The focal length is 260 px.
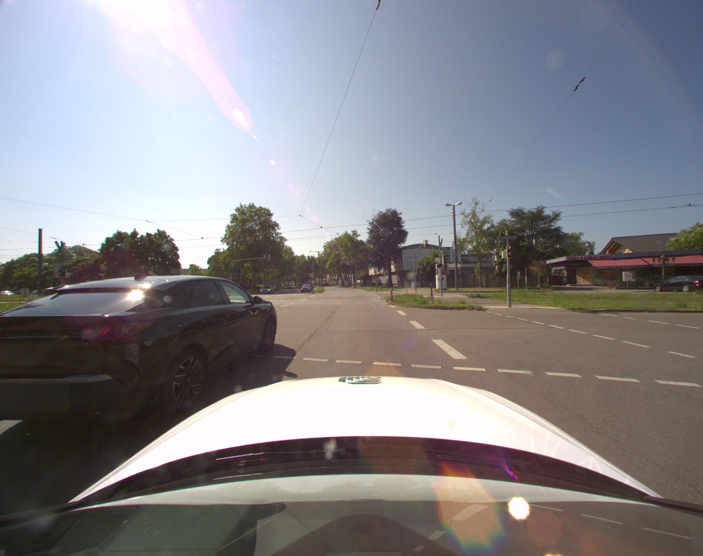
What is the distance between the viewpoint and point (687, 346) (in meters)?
5.79

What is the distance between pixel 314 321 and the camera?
10.1 metres

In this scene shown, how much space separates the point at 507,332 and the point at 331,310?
8.27 m

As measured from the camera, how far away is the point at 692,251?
1152 inches

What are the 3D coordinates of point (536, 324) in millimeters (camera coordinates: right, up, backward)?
(5802, -1521, -8453)

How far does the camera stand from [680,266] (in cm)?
2820

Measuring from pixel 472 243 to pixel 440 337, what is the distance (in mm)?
37516

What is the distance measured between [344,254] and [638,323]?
4961 centimetres

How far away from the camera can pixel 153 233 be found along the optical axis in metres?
51.9

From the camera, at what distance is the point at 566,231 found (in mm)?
55363

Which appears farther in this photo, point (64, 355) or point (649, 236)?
point (649, 236)

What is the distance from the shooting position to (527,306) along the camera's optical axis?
13026mm

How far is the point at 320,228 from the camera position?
19.2 meters

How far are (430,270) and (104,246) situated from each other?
5827 centimetres

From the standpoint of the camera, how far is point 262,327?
541 cm

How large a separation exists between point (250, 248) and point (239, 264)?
3.66m

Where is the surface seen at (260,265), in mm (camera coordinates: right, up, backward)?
(-20792, 2226, -56903)

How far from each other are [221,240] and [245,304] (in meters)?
56.5

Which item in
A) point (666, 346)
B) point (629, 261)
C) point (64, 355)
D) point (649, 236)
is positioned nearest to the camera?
point (64, 355)

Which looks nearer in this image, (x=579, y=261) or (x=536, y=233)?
(x=579, y=261)

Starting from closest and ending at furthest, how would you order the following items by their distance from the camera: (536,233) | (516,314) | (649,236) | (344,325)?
(344,325) < (516,314) < (649,236) < (536,233)

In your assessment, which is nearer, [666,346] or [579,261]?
[666,346]

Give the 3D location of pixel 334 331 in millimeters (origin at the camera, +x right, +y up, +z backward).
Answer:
(-652, -1638, -7967)
